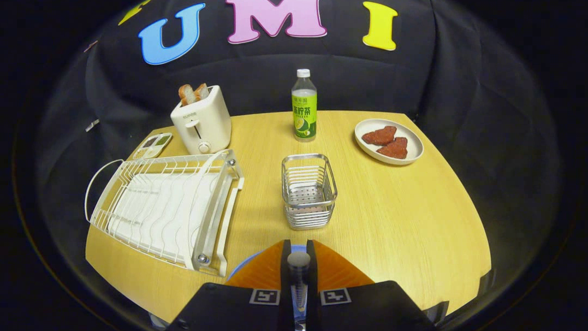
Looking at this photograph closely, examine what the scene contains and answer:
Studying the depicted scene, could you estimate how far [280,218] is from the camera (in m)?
0.299

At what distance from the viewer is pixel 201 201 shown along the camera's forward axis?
0.327 metres

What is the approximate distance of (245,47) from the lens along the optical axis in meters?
0.464

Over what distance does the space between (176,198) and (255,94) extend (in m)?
0.493

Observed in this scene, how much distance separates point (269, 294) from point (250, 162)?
376 mm

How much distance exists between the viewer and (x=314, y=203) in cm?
23.1

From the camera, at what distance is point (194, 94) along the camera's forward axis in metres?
0.413

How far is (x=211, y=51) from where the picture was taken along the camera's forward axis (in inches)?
17.78

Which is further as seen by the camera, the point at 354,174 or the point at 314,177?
the point at 354,174

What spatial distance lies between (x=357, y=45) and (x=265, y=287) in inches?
29.82

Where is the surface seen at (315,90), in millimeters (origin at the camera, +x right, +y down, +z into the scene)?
(47, -195, 373)

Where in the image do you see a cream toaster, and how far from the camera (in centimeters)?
(202, 119), 36.8 centimeters

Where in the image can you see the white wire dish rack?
(166,212)

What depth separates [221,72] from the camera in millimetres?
525

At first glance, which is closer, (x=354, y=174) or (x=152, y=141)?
(x=354, y=174)

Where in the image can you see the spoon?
[299,264]

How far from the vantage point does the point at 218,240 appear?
263 millimetres

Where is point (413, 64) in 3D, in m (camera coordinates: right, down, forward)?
(0.523, -0.527, 0.530)

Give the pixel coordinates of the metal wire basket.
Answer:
(309,191)

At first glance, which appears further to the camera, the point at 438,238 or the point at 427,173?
the point at 427,173

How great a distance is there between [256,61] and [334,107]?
369 millimetres

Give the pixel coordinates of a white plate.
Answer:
(415, 155)

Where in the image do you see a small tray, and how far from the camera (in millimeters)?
[152,146], 502 millimeters
